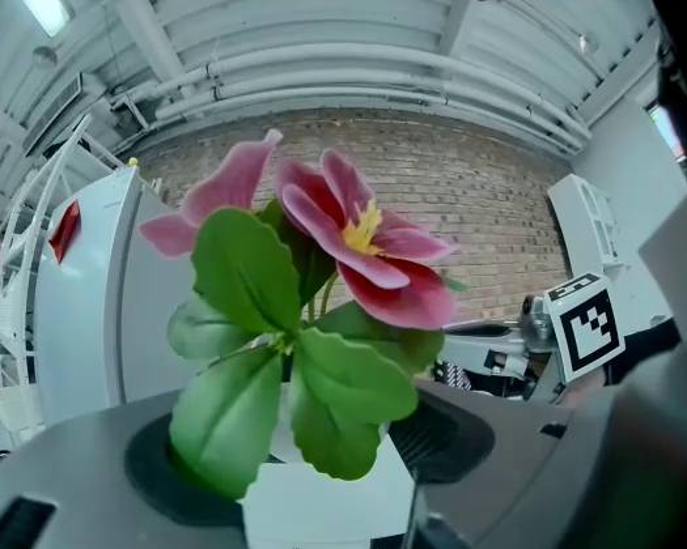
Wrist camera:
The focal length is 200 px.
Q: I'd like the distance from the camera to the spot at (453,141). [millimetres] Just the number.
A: 1229
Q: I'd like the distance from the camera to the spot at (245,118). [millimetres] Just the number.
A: 1138
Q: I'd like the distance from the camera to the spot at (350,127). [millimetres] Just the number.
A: 1163
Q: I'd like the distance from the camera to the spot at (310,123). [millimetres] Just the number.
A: 1150
